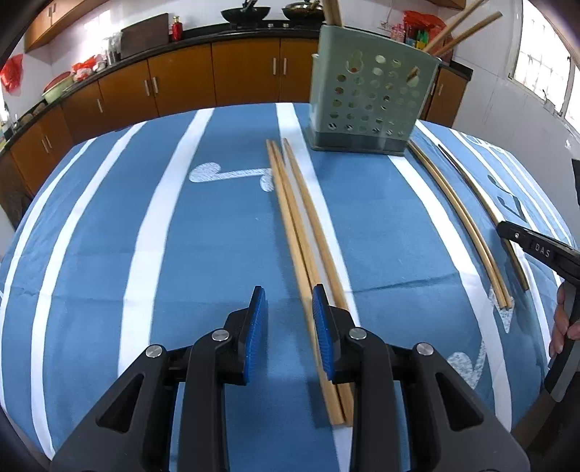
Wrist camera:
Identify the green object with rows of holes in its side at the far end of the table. It is a perforated plastic basket or holder.
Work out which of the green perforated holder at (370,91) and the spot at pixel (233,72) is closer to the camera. The green perforated holder at (370,91).
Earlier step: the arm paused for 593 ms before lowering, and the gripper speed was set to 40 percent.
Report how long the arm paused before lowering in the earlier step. The arm paused for 593 ms before lowering.
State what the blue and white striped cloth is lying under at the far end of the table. The striped cloth is under the green perforated container.
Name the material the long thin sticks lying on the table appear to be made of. Wood or bamboo.
